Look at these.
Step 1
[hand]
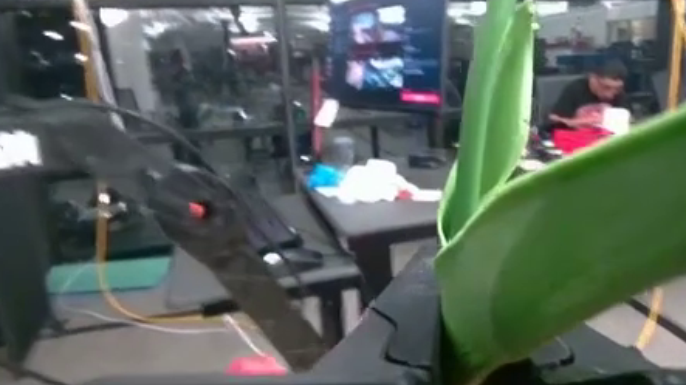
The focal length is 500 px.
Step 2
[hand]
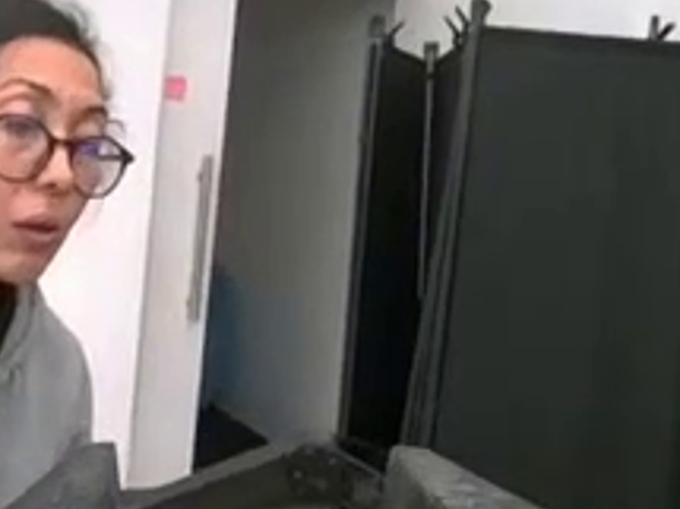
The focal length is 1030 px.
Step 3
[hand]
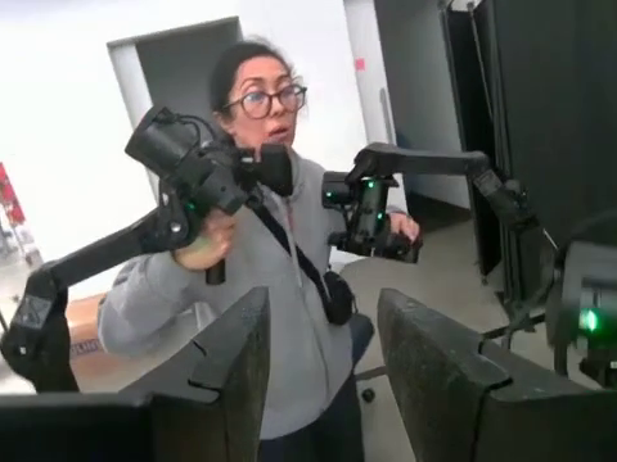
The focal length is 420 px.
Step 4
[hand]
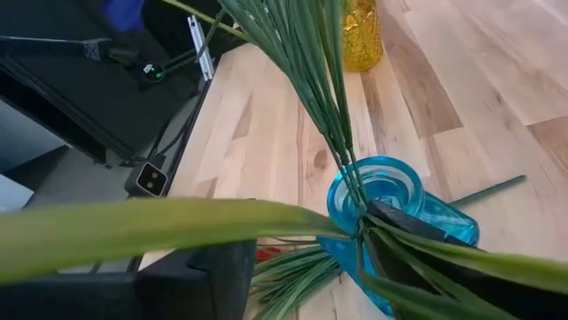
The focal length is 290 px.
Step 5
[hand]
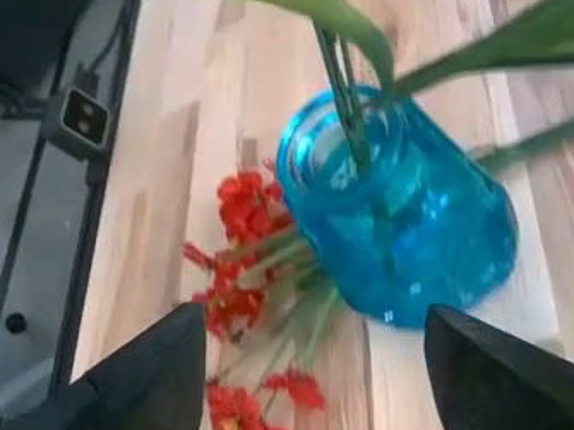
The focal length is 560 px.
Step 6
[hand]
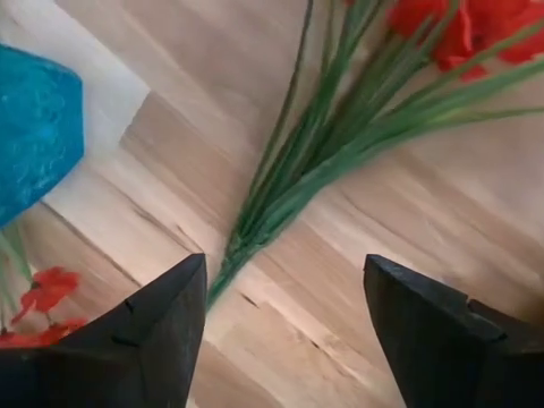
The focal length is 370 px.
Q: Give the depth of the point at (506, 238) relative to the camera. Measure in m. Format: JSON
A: {"answer_m": 0.143}
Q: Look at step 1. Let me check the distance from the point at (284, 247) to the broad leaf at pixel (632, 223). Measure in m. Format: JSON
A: {"answer_m": 1.025}
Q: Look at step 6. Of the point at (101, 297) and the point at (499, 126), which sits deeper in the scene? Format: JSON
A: {"answer": "point at (101, 297)"}
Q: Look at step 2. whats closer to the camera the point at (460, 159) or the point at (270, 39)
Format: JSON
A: {"answer": "point at (460, 159)"}
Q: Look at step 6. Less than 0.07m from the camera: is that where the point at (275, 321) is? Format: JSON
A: {"answer": false}
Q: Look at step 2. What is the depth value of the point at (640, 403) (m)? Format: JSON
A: {"answer_m": 2.431}
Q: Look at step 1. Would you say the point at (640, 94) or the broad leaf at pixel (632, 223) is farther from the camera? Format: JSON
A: {"answer": "point at (640, 94)"}
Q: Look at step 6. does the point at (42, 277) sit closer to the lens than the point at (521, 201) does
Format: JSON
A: {"answer": false}
